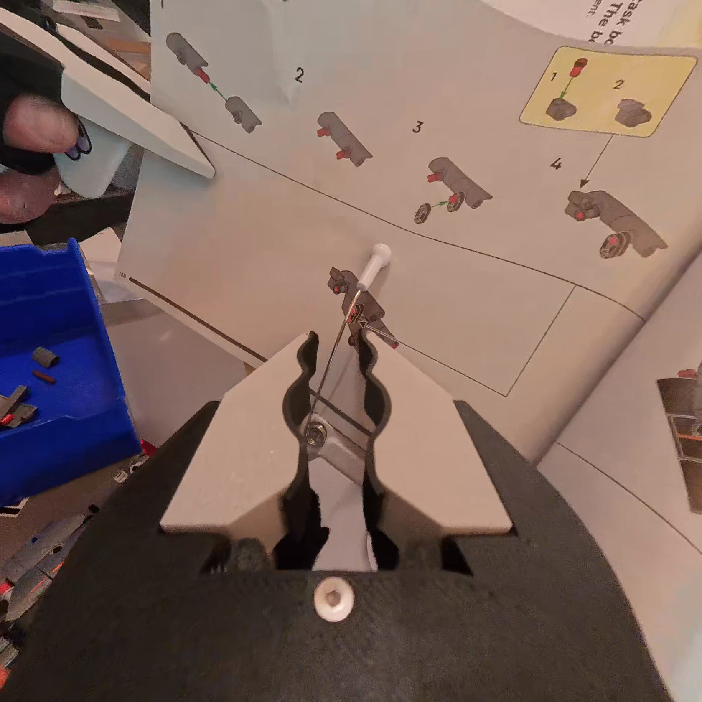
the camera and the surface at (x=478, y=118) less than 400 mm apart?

yes

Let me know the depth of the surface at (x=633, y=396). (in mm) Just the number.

112

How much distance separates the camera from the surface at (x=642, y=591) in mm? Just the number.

89

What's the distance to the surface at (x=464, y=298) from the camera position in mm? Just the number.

147

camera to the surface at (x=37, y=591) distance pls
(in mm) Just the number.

179

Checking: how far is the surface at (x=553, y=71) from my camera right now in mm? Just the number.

151

